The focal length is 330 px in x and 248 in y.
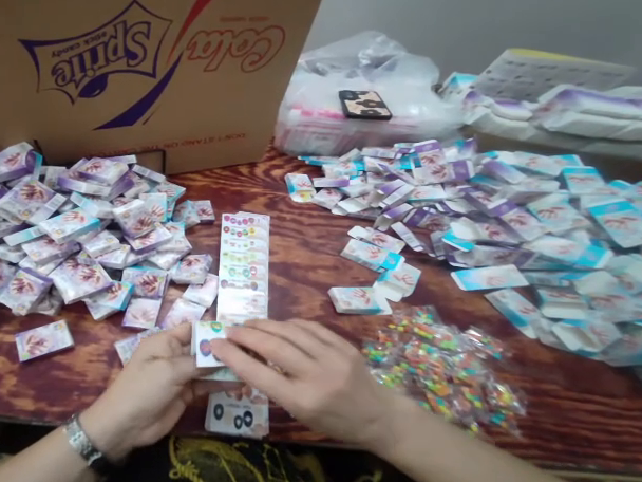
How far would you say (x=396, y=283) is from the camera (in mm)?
582

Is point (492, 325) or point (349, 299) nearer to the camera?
point (349, 299)

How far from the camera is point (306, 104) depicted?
2.131 ft

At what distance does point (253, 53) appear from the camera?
1.438ft

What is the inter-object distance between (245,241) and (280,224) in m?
0.113

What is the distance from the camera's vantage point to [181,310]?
1.342 ft

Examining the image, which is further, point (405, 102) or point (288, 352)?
point (405, 102)

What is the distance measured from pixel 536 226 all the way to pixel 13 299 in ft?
2.477

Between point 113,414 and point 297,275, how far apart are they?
35.2 centimetres

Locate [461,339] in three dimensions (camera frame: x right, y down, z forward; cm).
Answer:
(16.8, 16.9, 56.8)

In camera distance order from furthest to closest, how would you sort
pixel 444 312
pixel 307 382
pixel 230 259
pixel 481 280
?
pixel 481 280 → pixel 444 312 → pixel 230 259 → pixel 307 382

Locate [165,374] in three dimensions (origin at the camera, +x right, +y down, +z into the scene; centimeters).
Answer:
(-11.2, 13.5, 24.1)

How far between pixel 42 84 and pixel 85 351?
1.426ft

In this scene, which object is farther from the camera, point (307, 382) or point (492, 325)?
point (492, 325)

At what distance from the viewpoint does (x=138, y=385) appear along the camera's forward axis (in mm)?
228

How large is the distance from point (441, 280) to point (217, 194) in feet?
1.320

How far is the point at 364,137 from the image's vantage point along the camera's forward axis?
0.727 meters

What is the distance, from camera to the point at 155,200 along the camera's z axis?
1.393 feet

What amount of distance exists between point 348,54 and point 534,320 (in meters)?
0.762

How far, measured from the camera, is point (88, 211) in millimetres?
329

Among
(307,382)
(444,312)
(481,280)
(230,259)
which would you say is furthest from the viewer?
(481,280)

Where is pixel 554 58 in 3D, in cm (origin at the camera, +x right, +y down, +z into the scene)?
(38.1, -42.6, 73.2)

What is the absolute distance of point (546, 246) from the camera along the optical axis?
68.2 centimetres
